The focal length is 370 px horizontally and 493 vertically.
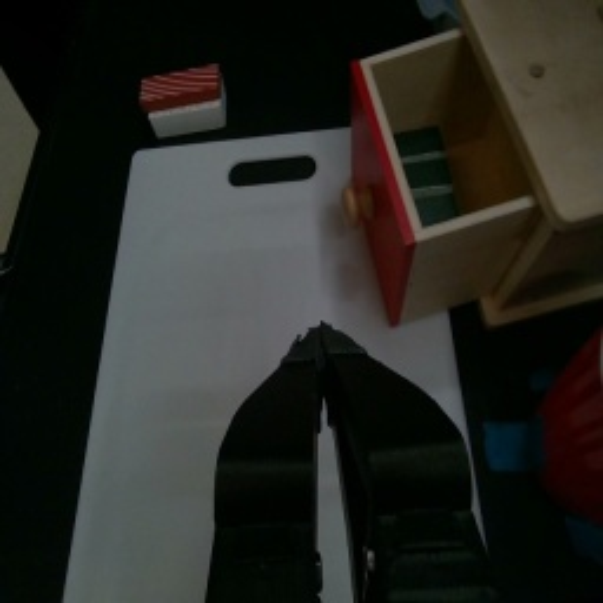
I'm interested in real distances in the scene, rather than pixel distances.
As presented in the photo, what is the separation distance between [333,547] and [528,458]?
13.5cm

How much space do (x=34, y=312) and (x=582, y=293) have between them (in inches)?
17.17

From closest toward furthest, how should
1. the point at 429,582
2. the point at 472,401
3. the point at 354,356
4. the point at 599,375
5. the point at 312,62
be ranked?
the point at 429,582, the point at 354,356, the point at 599,375, the point at 472,401, the point at 312,62

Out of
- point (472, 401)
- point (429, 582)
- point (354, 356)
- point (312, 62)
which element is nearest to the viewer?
point (429, 582)

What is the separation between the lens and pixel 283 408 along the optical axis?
88 millimetres

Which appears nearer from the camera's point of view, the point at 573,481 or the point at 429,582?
the point at 429,582

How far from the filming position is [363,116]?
24.2 centimetres

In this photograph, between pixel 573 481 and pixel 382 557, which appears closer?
pixel 382 557

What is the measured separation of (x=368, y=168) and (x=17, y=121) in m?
0.361

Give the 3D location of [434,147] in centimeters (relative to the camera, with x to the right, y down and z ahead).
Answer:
(10.1, -8.8, 27.7)

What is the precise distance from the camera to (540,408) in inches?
9.27

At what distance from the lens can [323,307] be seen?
289mm

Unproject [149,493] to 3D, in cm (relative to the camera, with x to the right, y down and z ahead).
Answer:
(-10.3, 9.7, 24.9)

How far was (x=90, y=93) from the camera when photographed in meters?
0.410

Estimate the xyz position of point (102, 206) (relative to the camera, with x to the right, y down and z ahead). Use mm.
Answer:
(-187, -68, 346)

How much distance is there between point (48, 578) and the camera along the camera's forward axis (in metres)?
0.236

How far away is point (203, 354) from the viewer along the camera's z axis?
0.927 ft

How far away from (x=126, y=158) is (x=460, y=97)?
0.308 m

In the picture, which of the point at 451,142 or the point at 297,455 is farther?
the point at 451,142

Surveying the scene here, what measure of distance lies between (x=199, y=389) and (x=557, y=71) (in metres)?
0.276

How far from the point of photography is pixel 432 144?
0.913ft

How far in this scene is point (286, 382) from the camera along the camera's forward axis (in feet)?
0.326

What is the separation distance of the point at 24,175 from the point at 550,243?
1.487 ft
